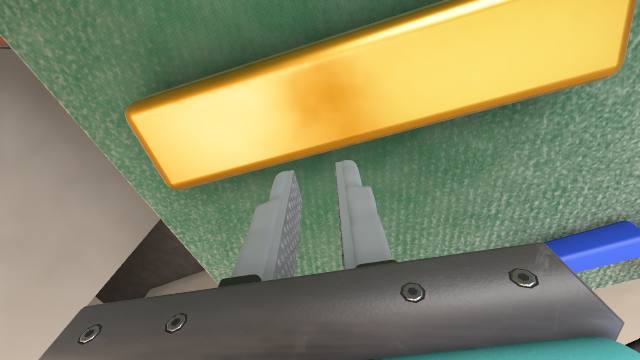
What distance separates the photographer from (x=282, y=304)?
60mm

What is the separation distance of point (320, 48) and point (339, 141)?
6.7cm

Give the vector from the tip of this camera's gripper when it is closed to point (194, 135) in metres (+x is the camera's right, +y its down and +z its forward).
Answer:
(-0.096, -0.035, 0.067)

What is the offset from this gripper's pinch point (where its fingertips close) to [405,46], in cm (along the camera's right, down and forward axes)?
(5.7, -8.9, 3.5)

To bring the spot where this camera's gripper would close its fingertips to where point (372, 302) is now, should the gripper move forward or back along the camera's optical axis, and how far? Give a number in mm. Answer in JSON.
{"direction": "back", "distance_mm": 96}

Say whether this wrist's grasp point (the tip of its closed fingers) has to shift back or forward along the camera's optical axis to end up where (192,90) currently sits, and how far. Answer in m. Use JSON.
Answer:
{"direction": "forward", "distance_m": 0.053}

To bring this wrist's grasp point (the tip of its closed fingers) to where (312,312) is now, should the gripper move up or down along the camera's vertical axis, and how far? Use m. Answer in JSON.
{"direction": "down", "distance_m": 0.025}

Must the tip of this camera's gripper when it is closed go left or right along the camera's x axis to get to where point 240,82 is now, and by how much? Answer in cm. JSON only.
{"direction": "left", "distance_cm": 5.5}

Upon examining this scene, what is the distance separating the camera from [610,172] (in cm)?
28.5

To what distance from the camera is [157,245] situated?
131.1 centimetres

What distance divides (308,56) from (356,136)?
67 mm

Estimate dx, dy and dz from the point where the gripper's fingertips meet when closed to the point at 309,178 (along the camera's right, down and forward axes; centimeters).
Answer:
(-1.0, -0.3, 14.0)

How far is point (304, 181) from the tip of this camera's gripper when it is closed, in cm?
14.2

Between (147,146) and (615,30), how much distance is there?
33.4 cm

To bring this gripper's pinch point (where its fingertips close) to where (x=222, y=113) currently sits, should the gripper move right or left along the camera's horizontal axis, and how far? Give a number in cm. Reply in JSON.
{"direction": "left", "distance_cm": 7.1}

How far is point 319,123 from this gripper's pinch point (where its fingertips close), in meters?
0.07

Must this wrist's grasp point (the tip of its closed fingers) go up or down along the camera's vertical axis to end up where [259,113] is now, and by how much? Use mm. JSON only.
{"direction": "up", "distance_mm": 50}

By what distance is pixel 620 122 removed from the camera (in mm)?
260

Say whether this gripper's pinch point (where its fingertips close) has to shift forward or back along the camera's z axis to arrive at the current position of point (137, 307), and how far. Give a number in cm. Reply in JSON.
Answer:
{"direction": "back", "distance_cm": 8.5}

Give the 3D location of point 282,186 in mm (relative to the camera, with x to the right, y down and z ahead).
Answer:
(-18, 3, 134)
